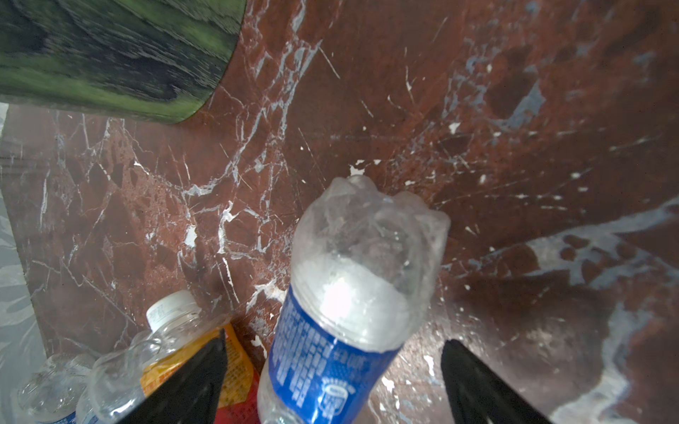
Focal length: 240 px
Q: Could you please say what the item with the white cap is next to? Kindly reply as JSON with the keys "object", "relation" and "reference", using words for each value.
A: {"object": "bottle with a white cap", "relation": "next to", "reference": "bottle with a blue label"}
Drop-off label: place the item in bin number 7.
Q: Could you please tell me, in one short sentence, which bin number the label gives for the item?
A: The label gives bin number 7.
Q: Which lies at the greater depth: the red marble tabletop at pixel x=515, y=110 or the surface at x=316, y=195?
A: the surface at x=316, y=195
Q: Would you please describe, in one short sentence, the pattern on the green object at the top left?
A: It has a dark, wavy pattern that looks like wood grain.
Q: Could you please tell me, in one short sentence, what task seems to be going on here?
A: The gripper seems to be reaching to pick up a plastic bottle with a blue label.
Q: Would you say the orange-tinted bottle at pixel x=239, y=358 lies more than 110 millimeters from where the camera is?
A: yes
